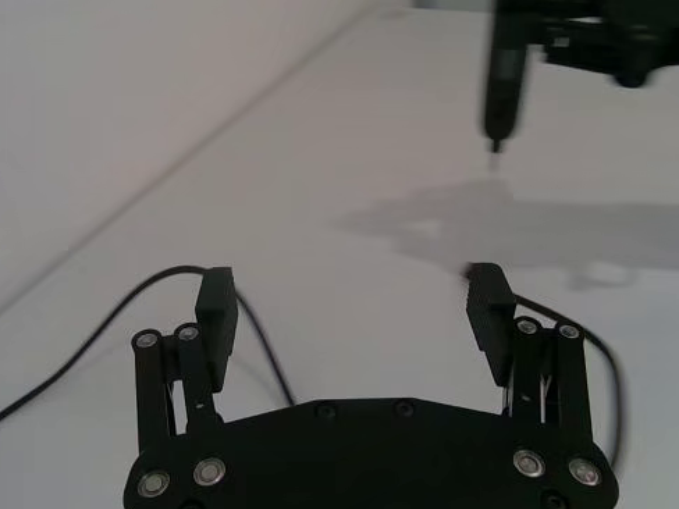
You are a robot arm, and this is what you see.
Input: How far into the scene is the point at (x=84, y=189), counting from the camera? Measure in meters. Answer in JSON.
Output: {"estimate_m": 0.509}
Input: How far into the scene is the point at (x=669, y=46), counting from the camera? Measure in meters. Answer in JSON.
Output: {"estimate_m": 0.265}
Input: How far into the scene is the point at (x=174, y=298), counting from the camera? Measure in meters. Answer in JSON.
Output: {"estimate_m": 0.432}
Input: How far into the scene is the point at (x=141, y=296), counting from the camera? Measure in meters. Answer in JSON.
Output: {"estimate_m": 0.442}
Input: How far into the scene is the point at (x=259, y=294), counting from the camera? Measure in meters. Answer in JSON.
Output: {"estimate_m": 0.410}
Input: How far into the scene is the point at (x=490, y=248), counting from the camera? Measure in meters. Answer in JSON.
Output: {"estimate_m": 0.397}
